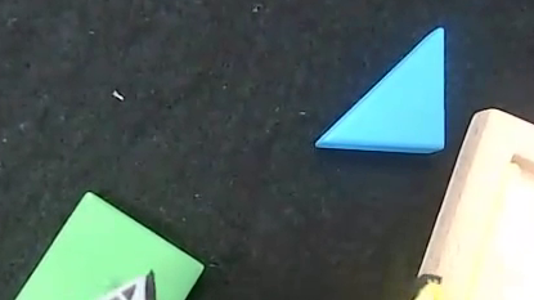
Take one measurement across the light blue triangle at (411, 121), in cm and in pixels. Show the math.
True span ≈ 2.5 cm
Edge pixels: (376, 84), (439, 150)
Span in pixels = √((439 − 376)² + (150 − 84)²) = 91 px
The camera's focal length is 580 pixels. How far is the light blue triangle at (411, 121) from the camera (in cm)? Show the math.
Distance = focal length × true span ÷ span in pixels = 580 × 2.5 ÷ 91 = 15.9 cm
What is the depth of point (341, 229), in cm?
16.2
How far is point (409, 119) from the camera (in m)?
0.160
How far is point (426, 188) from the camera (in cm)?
16.6
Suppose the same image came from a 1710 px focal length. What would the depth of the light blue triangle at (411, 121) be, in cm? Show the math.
Distance = focal length × true span ÷ span in pixels = 1710 × 2.5 ÷ 91 = 47.0 cm
